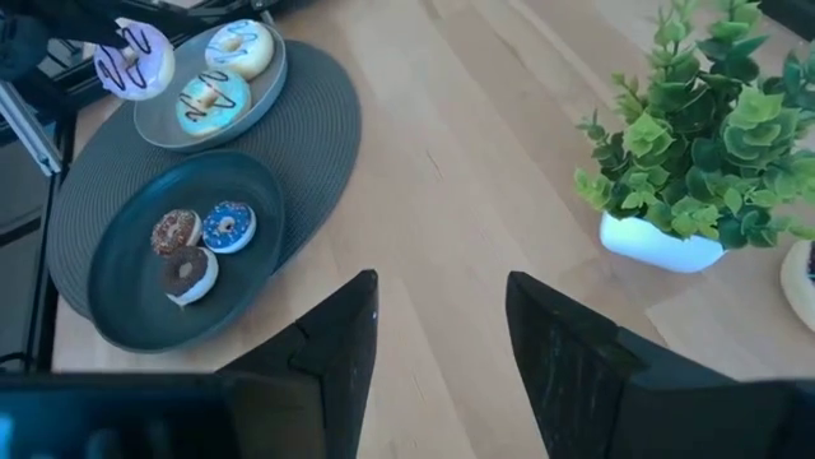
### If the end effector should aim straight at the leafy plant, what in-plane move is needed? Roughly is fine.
124 mm right, then 18 mm up

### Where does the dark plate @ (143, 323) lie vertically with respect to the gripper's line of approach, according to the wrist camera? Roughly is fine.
142 mm down

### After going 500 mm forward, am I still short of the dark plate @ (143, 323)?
Nope

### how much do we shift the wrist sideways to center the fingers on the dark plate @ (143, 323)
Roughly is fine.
234 mm left

